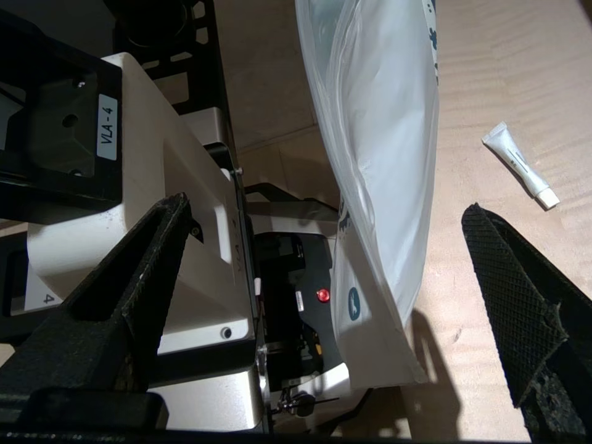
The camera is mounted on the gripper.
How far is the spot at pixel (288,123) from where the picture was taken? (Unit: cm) 127.5 centimetres
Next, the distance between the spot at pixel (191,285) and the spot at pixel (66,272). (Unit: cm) 8.3 centimetres
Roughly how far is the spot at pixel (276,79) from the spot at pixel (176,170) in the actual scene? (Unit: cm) 111.6 centimetres
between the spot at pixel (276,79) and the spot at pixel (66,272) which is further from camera the spot at pixel (276,79)
